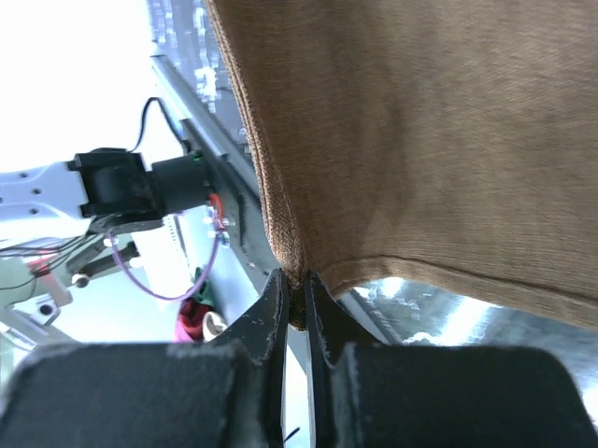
Tell me how far into the scene pixel (359,340) sits, measured from the camera. -> Around 7.7 centimeters.
Report the depth value at pixel (557,287). -> That's 11.8 centimeters.
Taking depth into account, what's the distance between pixel (309,137) and pixel (523,81)? -> Straight line: 8.5 centimeters.
Looking at this photo, what's the depth of pixel (35,79)? -> Close to 55.9 centimeters.
Depth to pixel (309,137), please. -> Pixel (309,137) sits about 16.6 centimeters away.
